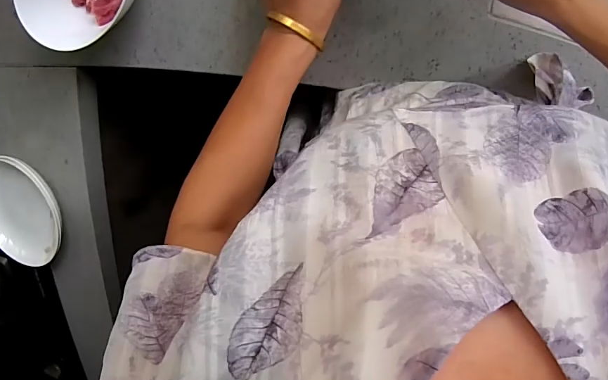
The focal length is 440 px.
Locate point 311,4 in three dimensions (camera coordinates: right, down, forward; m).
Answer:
(0.005, -0.149, 0.327)

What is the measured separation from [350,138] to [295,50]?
0.141 metres

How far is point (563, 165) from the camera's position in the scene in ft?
0.637

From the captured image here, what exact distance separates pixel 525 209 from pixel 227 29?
35.1cm

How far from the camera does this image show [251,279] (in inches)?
7.95

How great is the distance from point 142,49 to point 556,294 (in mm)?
451

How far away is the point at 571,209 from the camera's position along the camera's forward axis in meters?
0.179

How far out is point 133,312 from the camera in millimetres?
232

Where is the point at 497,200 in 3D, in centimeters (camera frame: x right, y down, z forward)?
(8.6, 0.4, 18.0)

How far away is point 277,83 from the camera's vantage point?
349mm

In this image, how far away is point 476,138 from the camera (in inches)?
8.52

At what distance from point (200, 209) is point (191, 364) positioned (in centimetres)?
19.1

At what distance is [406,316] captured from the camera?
157 millimetres

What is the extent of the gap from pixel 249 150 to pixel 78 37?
0.779 ft

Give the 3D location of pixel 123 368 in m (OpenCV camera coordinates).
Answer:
(-0.096, 0.093, 0.202)

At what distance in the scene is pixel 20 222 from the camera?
0.559 meters

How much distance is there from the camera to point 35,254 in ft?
1.832
